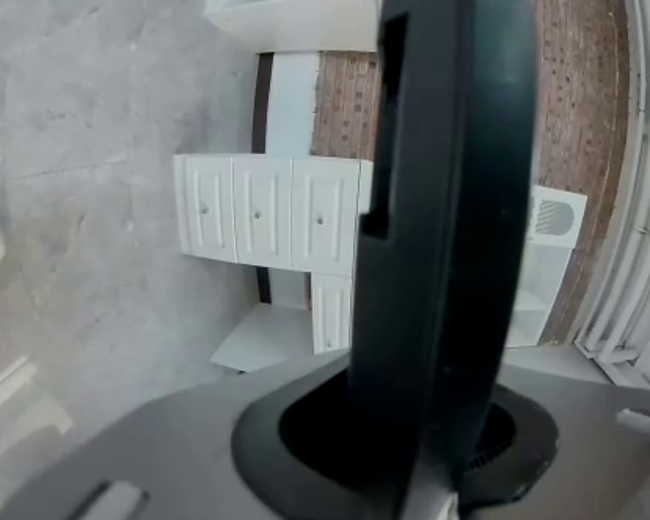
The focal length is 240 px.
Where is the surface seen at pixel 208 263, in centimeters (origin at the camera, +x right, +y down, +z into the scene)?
(-58.7, 2.3, 120.2)

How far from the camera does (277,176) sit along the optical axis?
2.520 ft

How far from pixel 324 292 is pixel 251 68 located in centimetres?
129.3

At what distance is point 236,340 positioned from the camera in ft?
4.591

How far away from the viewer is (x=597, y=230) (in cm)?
96.7

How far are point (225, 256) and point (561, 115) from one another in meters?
1.983

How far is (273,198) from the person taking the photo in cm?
79.9

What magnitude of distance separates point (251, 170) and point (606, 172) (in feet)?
7.032

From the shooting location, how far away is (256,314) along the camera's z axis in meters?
1.632

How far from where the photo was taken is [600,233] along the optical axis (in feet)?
3.166

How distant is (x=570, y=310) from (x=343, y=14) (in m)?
2.484

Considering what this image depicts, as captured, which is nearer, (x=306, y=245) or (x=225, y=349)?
(x=306, y=245)

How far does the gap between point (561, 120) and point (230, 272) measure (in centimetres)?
222.9

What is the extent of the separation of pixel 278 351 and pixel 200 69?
1409 millimetres

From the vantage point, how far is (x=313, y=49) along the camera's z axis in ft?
3.324

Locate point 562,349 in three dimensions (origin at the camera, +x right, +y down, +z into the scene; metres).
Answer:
(1.950, 0.871, 1.331)

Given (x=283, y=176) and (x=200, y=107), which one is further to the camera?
(x=200, y=107)

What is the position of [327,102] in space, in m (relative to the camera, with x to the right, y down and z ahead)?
(-0.029, -0.885, 1.196)

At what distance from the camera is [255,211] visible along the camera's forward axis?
2.743 ft

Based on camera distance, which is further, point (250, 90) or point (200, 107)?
point (250, 90)

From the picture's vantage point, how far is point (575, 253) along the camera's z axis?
1.089m
